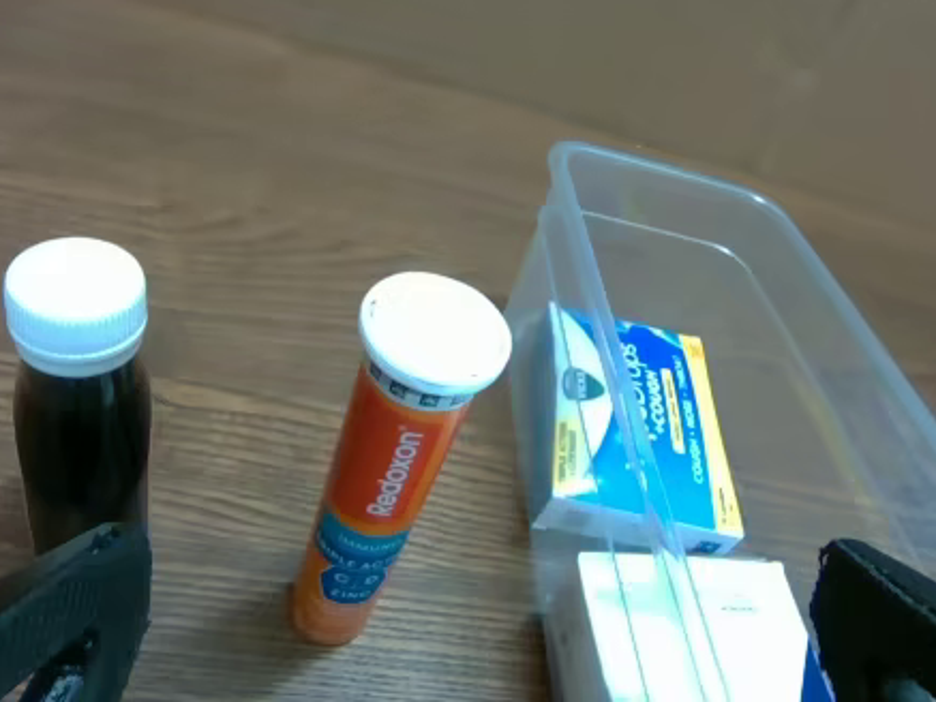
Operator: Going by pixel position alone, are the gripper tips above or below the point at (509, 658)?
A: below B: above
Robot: B: above
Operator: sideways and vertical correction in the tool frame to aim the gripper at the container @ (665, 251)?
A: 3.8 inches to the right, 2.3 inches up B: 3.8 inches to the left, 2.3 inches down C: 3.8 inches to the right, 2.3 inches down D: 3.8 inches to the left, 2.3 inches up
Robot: C: 3.8 inches to the right, 2.3 inches down
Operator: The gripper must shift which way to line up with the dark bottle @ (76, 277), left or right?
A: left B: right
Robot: A: left
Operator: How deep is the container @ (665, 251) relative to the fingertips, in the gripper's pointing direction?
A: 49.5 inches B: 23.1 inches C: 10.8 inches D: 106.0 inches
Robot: C: 10.8 inches
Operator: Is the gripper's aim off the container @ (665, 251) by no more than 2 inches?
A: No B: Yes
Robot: A: No
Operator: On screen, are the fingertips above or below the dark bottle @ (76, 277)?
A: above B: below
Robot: B: below
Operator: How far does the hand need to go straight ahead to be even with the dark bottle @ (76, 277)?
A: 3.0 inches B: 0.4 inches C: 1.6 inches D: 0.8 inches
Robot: A: 3.0 inches
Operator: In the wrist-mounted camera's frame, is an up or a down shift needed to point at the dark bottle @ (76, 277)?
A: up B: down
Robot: A: up
